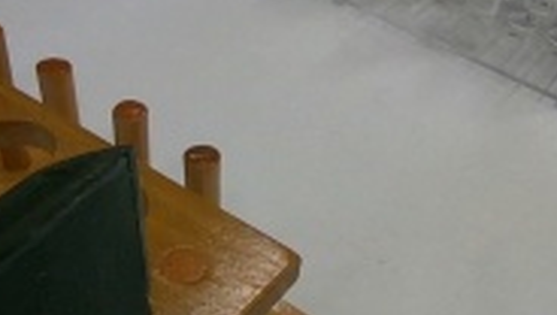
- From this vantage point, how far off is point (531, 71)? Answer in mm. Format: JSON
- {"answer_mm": 358}
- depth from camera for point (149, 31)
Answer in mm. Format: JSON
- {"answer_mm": 368}
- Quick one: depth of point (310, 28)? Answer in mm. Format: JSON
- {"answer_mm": 382}
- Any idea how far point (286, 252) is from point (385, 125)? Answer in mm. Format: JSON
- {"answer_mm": 181}
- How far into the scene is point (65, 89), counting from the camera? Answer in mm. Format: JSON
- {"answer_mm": 219}
